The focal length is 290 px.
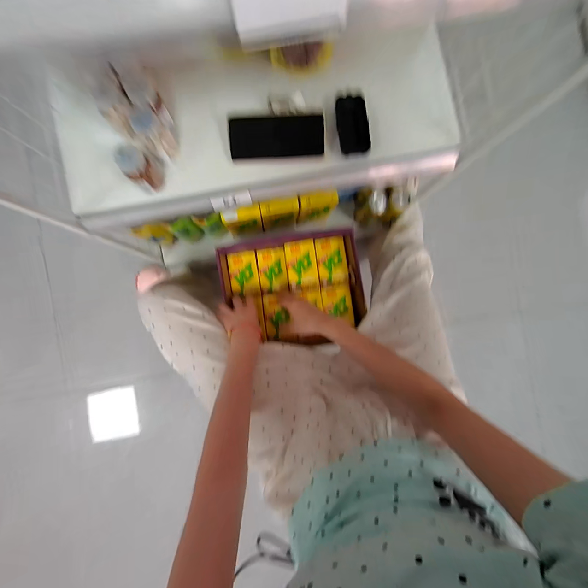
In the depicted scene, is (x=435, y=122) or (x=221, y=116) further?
(x=435, y=122)

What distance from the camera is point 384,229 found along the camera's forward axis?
94.9 cm

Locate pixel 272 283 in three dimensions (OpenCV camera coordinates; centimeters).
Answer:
(-5.0, -2.5, 69.1)

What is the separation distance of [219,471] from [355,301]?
0.432 m

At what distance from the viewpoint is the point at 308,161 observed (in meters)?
0.522

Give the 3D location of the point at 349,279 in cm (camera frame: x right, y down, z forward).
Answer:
(12.3, -3.4, 65.8)

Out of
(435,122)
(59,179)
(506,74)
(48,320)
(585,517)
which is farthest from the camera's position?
(48,320)

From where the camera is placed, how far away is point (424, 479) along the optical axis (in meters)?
0.352

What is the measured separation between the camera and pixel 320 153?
51.1 centimetres

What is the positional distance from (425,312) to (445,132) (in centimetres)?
35.1

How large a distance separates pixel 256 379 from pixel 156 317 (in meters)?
0.205

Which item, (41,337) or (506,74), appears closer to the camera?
(506,74)

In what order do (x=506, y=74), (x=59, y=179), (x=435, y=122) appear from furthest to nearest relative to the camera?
(x=435, y=122)
(x=59, y=179)
(x=506, y=74)

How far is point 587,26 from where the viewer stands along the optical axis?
0.329 m

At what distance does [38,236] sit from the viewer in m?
0.957

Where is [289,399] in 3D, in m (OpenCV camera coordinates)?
(-0.008, 0.166, 0.465)

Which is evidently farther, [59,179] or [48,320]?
[48,320]

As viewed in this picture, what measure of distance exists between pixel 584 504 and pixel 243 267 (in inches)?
24.16

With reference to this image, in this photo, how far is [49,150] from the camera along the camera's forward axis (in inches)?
19.71

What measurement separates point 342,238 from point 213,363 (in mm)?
384

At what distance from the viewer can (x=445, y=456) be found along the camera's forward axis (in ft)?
1.256

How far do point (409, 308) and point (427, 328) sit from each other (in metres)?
0.055

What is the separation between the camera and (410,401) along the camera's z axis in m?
0.423
